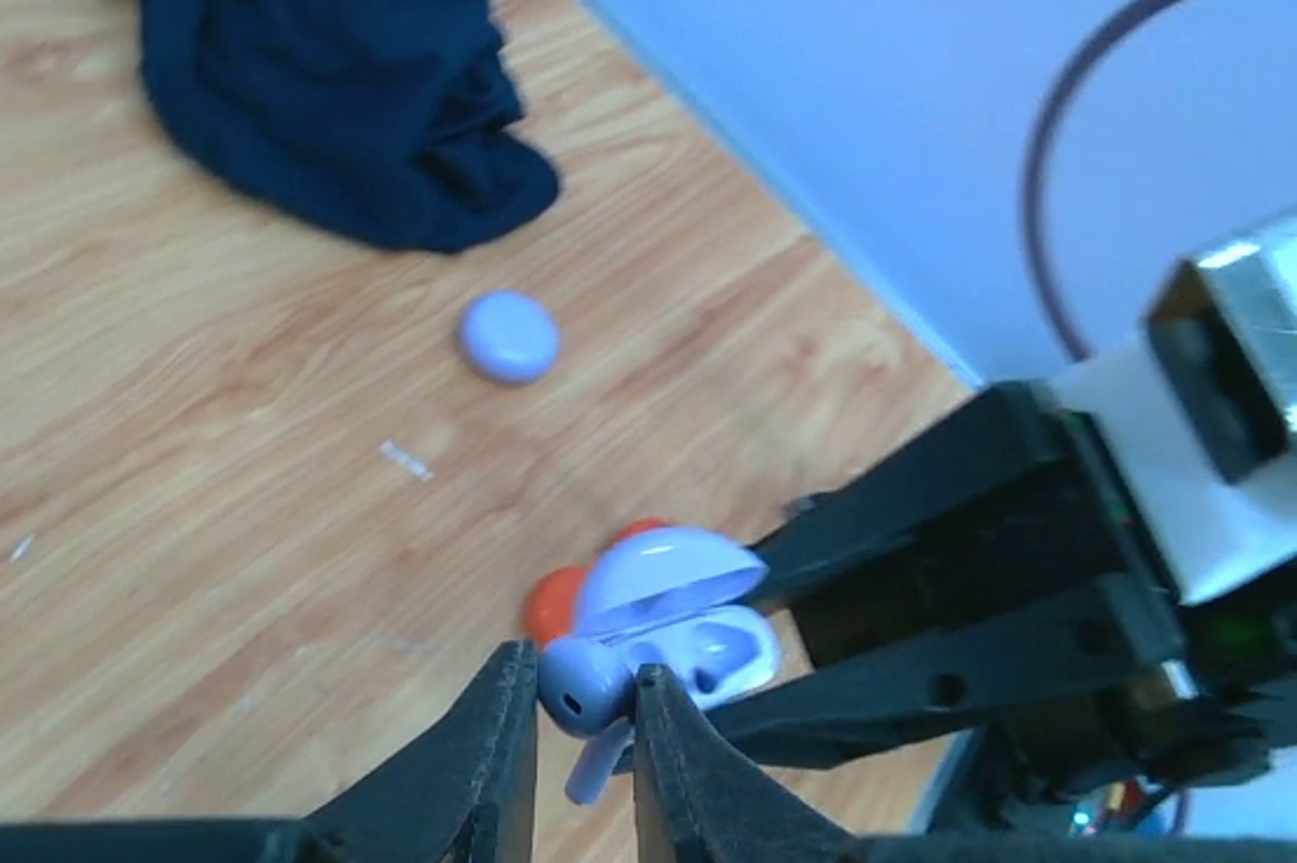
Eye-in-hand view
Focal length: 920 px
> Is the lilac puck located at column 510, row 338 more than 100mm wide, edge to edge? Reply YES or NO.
NO.
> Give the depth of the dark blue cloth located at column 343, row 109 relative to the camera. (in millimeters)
The depth is 421mm.
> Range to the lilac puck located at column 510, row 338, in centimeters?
I'd say 45.1cm.
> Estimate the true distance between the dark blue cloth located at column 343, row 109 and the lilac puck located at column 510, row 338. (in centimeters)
I'd say 12.9cm.
